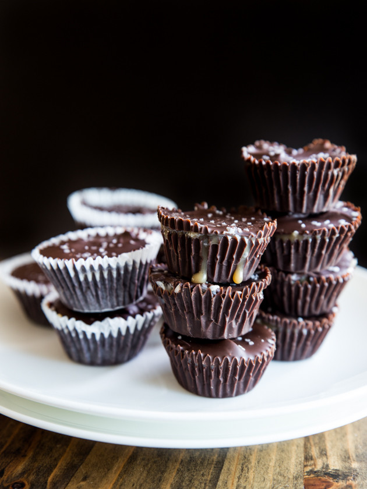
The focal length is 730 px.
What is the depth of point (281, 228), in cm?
29.6
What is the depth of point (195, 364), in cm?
28.0
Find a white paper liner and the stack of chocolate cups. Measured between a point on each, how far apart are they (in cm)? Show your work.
White paper liner: at (100, 270), depth ~ 30.3 cm
Stack of chocolate cups: at (303, 238), depth ~ 29.4 cm
Gap across the image ~ 8.4 cm
Depth gap = 30.3 - 29.4 = 0.9 cm
Distance = sqrt(gap across the image**2 + depth gap**2) = sqrt(8.4**2 + 0.9**2) = 8.4 cm
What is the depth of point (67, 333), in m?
0.31
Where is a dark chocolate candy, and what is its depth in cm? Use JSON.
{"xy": [208, 303], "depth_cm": 27.2}
